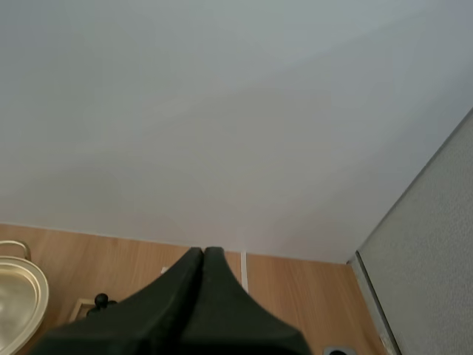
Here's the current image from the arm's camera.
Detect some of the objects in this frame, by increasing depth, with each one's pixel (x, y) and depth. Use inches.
1. brass metal pan: [24, 288], 16.7 in
2. black round knob object: [101, 301], 18.1 in
3. small wooden frame: [80, 310], 18.3 in

